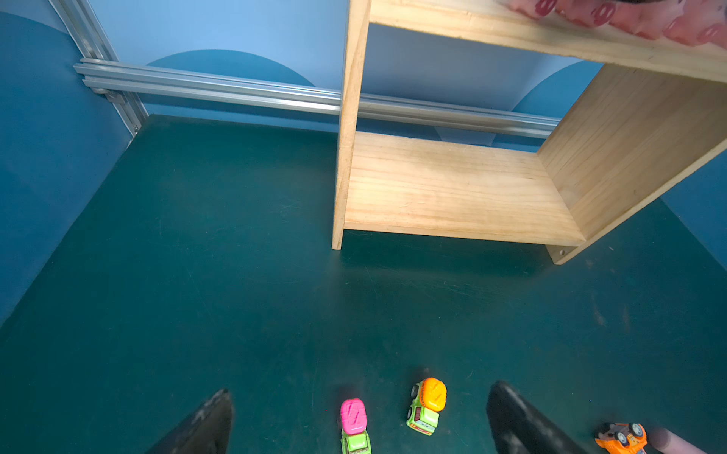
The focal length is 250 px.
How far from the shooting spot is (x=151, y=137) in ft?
1.521

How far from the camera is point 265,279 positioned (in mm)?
353

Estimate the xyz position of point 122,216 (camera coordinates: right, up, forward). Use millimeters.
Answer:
(-345, 49, 372)

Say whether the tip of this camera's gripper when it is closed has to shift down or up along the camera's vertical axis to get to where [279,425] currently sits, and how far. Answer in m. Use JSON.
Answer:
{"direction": "down", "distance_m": 0.121}

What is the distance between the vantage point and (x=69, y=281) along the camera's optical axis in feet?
1.034

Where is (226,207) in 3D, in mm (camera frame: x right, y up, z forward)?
(-211, 65, 406)

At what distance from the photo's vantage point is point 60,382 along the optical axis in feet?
0.860

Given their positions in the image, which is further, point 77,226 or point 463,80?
point 463,80

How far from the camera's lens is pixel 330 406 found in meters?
0.286

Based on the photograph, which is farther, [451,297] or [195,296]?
[451,297]

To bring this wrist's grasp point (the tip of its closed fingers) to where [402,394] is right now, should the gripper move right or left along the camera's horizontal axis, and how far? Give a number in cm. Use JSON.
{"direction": "right", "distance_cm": 5.4}

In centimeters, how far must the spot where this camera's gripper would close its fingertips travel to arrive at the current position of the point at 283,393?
23.1

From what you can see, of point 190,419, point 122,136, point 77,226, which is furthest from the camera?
point 122,136

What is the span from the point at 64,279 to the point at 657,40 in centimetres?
62.4

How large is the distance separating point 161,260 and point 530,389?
1.689ft

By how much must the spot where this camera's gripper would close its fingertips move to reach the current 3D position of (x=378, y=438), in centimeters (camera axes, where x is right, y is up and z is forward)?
(2.4, -13.9, 18.3)

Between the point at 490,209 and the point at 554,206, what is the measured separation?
123 millimetres

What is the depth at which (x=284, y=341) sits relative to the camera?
0.315 meters

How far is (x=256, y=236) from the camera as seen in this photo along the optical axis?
38.7cm

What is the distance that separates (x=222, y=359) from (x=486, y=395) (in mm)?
322

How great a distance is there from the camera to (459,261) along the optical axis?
41.9 cm

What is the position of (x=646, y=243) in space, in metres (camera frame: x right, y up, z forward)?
(0.582, 0.016, 0.511)

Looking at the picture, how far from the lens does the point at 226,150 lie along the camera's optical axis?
0.475 m

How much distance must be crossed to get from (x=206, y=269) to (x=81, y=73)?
0.369 m

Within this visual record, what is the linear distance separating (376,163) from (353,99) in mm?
204

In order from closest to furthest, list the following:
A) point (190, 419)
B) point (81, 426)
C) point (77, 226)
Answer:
point (190, 419) < point (81, 426) < point (77, 226)

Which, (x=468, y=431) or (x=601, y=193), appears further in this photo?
(x=601, y=193)
